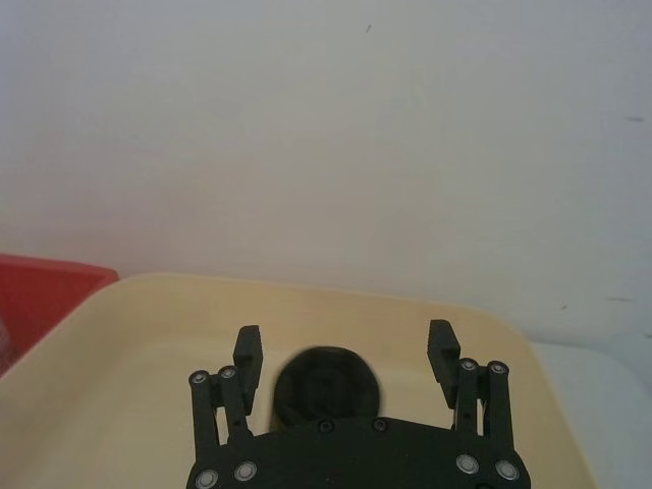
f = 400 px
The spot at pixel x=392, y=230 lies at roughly 371 millimetres from the camera.
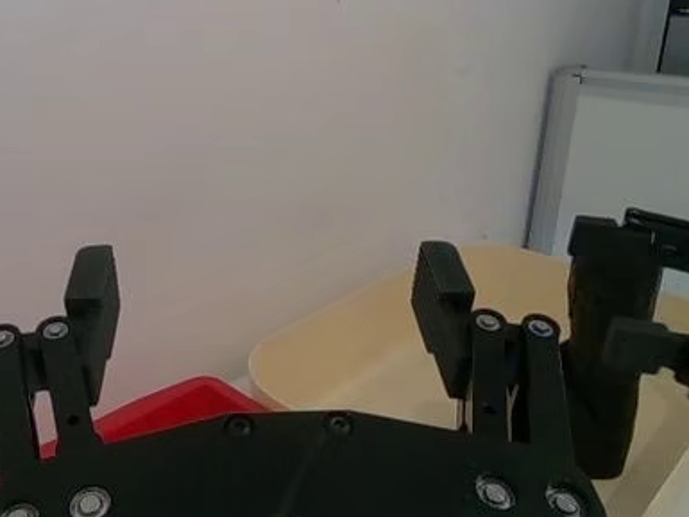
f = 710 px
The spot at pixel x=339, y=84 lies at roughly 602 millimetres from the camera.
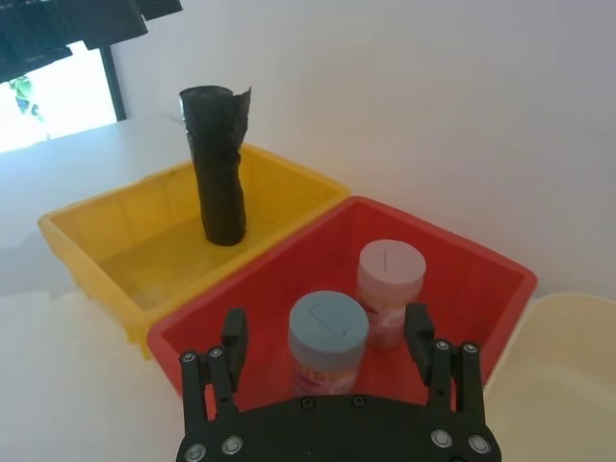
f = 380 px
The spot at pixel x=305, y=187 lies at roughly 410 millimetres from the camera.
